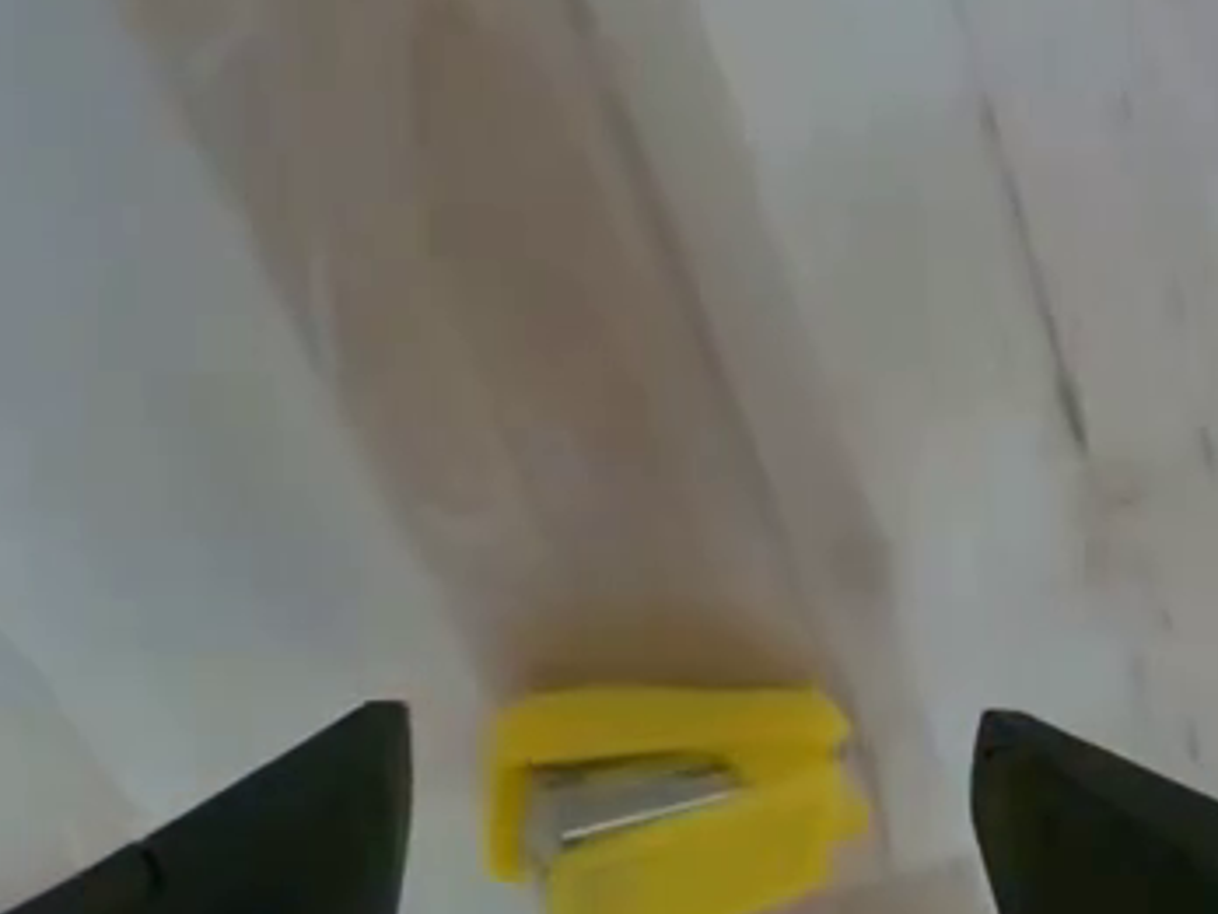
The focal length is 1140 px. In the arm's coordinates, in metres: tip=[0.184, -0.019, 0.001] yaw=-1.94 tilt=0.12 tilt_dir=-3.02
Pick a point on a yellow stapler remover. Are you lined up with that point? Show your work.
Yellow stapler remover: at (677, 810)
Going straight down, the gripper lands at: (690, 694)
Offset right in the picture ≈ -0.002 m
Offset up in the picture ≈ -0.008 m
Picture right, in the arm's axes = (cos(yaw), sin(yaw)) = (cos(-1.94), sin(-1.94)) = (-0.361, -0.933)
Picture up, in the arm's axes = (-sin(yaw), cos(yaw)) = (0.933, -0.361)
Move = offset right * picture right + offset up * picture up = -0.002 * (-0.361, -0.933) + (-0.008) * (0.933, -0.361) = (-0.007, 0.005) m
New position = tip + move = (0.184, -0.019) + (-0.007, 0.005) = (0.177, -0.014) m
Length of the move = sqrt((-0.007)^2 + 0.005^2) = 0.009 m
Lined up (within 0.02 m)? 0.009 < 0.02, so yes
